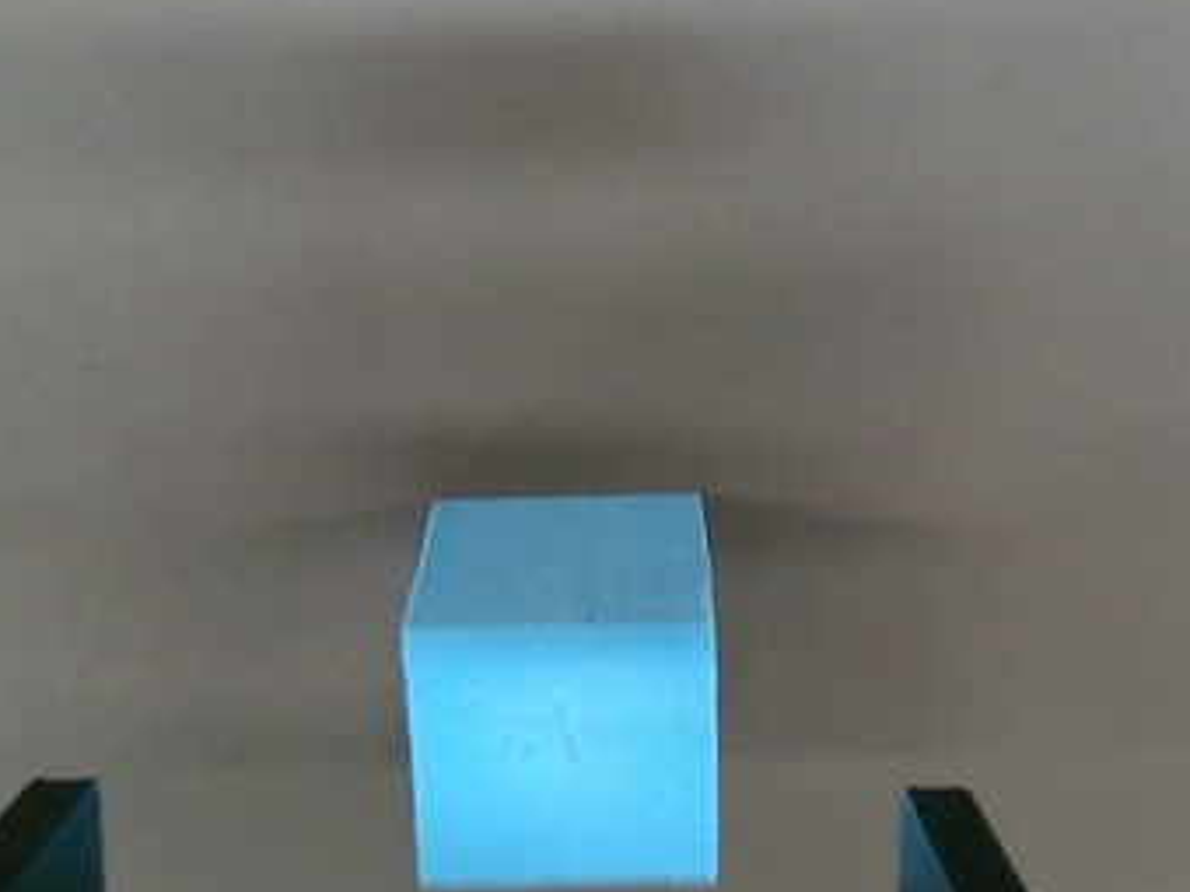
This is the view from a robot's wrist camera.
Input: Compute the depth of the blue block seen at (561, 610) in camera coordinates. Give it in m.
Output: Estimated at 0.247 meters.
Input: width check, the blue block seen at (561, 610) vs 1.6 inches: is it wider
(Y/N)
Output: Y
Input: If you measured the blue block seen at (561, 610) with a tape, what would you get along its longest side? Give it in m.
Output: close to 0.080 meters
